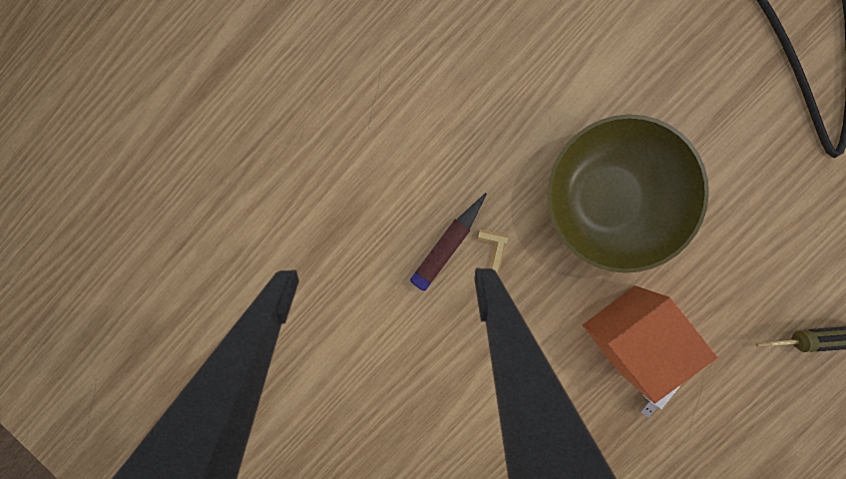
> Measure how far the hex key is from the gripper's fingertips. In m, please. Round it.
0.23
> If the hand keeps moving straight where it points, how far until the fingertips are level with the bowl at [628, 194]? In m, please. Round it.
0.20
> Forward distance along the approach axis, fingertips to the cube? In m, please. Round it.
0.10
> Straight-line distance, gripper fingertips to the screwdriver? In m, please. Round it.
0.38
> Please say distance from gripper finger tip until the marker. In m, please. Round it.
0.22
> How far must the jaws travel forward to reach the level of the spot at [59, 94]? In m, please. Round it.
0.28
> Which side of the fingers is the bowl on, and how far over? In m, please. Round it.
0.18 to the right
